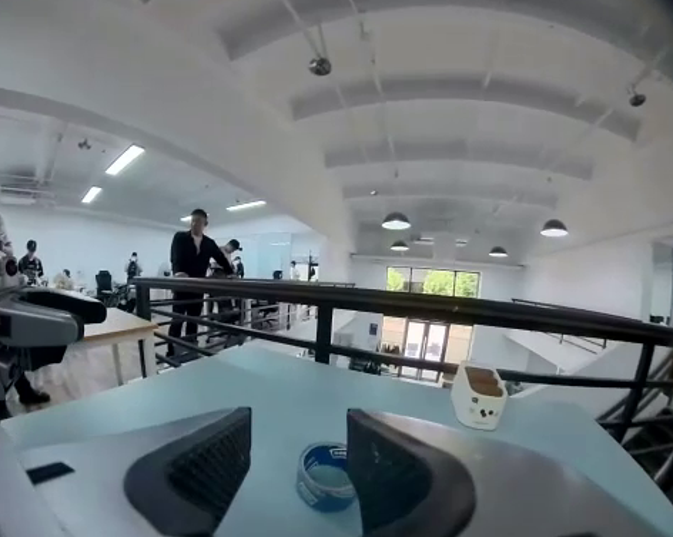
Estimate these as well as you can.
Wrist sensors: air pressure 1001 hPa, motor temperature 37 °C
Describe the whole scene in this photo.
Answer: A gripper with dark ridged fingers is over a pale blue-green table in a large indoor space with a white vaulted ceiling. A roll of tape and a small white container sit on the table, with a black railing just behind it. Several people are on the left, and a tall window with greenery outside is in the background.
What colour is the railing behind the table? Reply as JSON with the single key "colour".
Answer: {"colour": "black"}
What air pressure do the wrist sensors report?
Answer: The air pressure reads 1001 hPa.
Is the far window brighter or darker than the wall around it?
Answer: The far window is brighter than the wall around it.
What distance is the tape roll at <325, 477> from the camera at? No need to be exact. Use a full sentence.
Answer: Seen from the camera, the tape roll at <325, 477> lies at a depth of 0.2 meters.
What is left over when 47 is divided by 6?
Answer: The remainder is 5, since 6 times 7 is 42.
